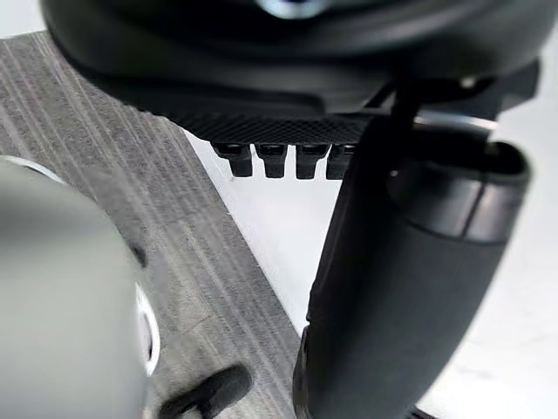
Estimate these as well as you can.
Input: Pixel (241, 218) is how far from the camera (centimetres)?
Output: Roughly 57.4 cm.
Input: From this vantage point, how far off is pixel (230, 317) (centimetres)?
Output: Roughly 58.0 cm.
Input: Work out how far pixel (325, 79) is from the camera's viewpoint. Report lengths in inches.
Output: Roughly 1.9 in.
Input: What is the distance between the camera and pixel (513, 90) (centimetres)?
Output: Roughly 4.7 cm.
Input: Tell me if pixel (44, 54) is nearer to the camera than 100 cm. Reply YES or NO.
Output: YES.
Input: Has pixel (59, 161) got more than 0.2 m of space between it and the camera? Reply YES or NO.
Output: YES.
